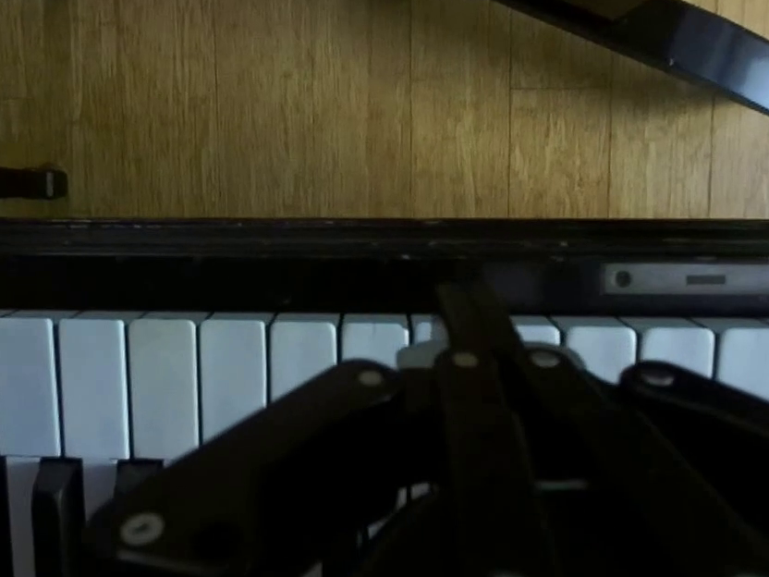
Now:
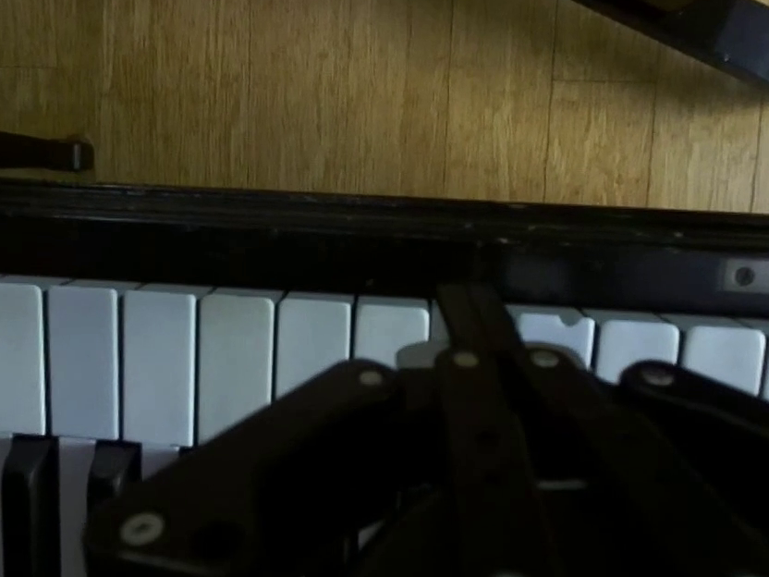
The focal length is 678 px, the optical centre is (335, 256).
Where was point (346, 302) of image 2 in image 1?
[262, 321]
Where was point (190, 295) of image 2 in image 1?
[119, 321]
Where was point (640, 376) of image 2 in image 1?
on the gripper
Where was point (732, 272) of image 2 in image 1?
[612, 276]
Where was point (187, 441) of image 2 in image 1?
[124, 455]
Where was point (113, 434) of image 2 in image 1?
[55, 451]
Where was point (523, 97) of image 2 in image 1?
[483, 107]
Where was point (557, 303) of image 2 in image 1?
hidden
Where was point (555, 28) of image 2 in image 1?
[511, 39]
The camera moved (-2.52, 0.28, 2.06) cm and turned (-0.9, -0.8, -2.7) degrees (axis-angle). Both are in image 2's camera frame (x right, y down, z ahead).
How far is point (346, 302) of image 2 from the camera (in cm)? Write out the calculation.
Same point in image 1: (262, 321)
Lens distortion: small
With the camera's turn undone = (262, 321) rotated by (0.9, 0.8, 2.7) degrees = (269, 307)
Parallax in x = 269 - 346 = -77 px
Pixels from centre = 269 - 335 = -66 px
Depth = (focal length × move right - pixels from centre × move ahead) / parallax = (678 × (-2.52) - (-66) × 2.06) / (-77) = (-1708.56 - (-135.96)) / (-77) = -1572.6 / (-77) = 20.4 cm
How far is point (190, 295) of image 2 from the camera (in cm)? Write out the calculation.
Same point in image 1: (119, 321)
Lens distortion: small
With the camera's turn undone = (119, 321) rotated by (0.9, 0.8, 2.7) degrees = (127, 300)
Parallax in x = 127 - 190 = -63 px
Pixels from centre = 127 - 335 = -208 px
Depth = (focal length × move right - pixels from centre × move ahead) / parallax = (678 × (-2.52) - (-208) × 2.06) / (-63) = (-1708.56 - (-428.48)) / (-63) = -1280.08 / (-63) = 20.3 cm
